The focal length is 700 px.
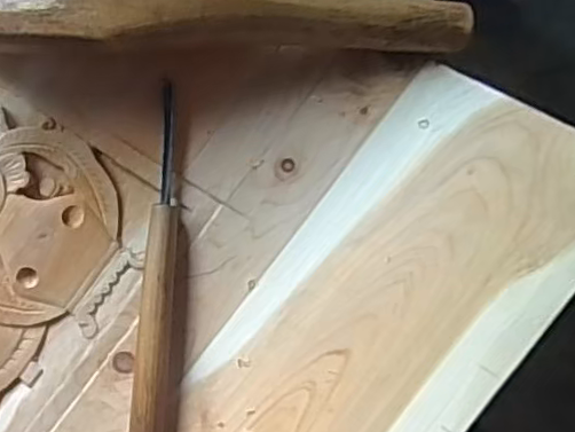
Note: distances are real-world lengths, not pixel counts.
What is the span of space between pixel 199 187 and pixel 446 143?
0.136 meters

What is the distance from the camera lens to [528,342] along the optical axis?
0.388 metres

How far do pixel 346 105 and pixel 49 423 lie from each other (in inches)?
9.91

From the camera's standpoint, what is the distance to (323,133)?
409 mm

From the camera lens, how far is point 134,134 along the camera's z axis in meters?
0.390

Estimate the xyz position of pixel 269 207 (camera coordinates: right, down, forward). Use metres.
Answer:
(-0.011, -0.005, 0.406)

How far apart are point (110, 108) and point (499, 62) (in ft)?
2.187

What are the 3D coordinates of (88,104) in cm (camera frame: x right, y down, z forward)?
(-11.2, -6.3, 37.9)

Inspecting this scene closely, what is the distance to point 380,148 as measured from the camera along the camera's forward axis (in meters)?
0.409

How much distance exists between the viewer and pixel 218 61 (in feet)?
1.298

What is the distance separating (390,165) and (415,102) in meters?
0.039

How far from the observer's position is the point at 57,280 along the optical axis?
0.387m

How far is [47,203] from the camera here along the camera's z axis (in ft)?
1.249

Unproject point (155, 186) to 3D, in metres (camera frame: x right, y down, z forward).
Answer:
(-0.077, -0.017, 0.397)

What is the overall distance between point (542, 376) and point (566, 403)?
0.042m

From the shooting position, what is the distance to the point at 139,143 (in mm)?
391

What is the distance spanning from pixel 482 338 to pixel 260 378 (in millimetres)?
116

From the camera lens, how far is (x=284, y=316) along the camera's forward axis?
0.399 meters
